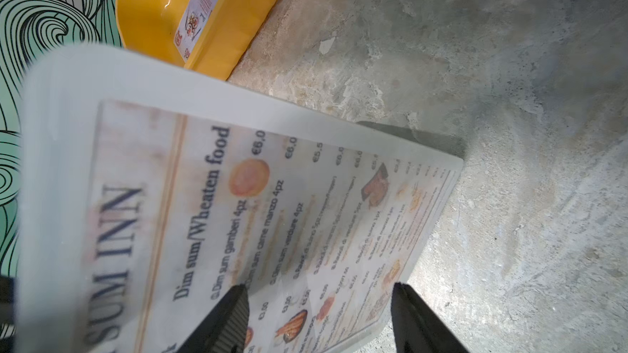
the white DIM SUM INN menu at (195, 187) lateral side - left
